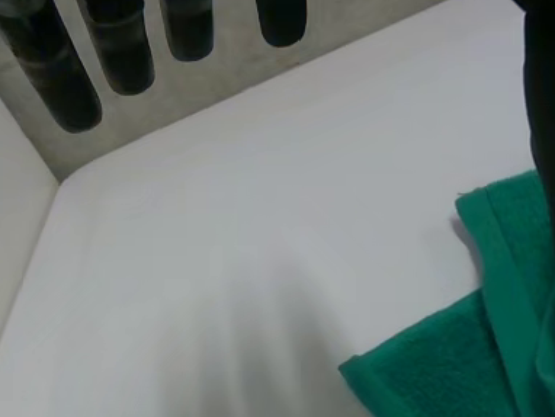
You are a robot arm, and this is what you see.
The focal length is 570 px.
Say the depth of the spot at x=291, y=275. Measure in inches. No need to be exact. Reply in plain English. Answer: 14 in, roughly.
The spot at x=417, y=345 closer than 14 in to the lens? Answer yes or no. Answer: Yes.
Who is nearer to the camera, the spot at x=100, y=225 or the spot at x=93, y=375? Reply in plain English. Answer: The spot at x=93, y=375 sits closer.
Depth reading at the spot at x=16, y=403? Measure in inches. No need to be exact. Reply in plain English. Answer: 14 in.
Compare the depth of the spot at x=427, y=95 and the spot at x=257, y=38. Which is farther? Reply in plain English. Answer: The spot at x=257, y=38 is further.
